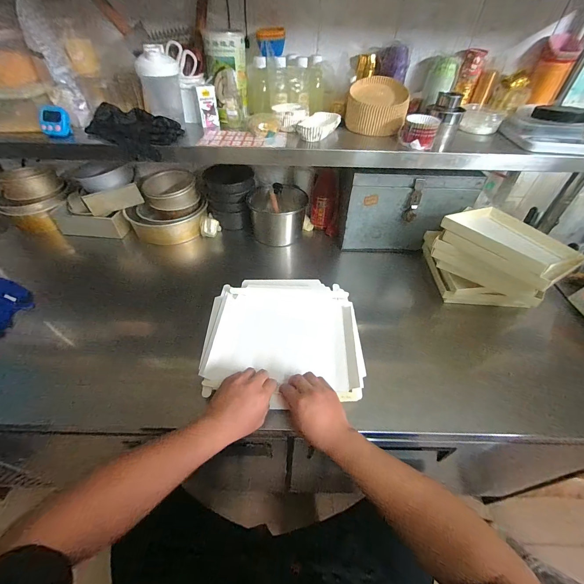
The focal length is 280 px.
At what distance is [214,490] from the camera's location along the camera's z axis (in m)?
1.04

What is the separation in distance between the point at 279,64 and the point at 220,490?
4.465 ft

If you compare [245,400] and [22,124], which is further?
[22,124]

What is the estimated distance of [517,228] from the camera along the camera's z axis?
2.324ft

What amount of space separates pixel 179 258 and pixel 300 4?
2.547 feet

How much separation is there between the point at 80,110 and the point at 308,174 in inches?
23.98

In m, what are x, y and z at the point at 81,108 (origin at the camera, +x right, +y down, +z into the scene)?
(-0.516, -0.449, 0.696)

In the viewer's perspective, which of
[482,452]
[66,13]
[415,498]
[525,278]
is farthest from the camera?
[482,452]

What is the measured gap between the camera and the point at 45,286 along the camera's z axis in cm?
110.3

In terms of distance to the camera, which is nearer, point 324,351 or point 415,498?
point 415,498

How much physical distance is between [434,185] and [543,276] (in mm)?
340

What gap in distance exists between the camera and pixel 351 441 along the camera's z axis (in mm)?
444

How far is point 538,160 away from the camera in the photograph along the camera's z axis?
678 millimetres

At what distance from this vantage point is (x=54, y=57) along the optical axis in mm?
624

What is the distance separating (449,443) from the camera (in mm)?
579

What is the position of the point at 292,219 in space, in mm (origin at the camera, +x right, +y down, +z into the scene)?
(2, -225, 887)

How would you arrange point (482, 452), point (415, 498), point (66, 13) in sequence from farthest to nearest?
point (482, 452)
point (66, 13)
point (415, 498)

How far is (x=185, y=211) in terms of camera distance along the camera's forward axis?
0.93m

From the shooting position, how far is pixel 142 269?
40.06 inches

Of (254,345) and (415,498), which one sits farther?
(254,345)

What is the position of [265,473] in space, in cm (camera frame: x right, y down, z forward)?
(-10.2, 70.0, 109.5)

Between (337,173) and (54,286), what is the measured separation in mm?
1136

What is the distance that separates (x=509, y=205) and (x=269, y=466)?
1267 mm
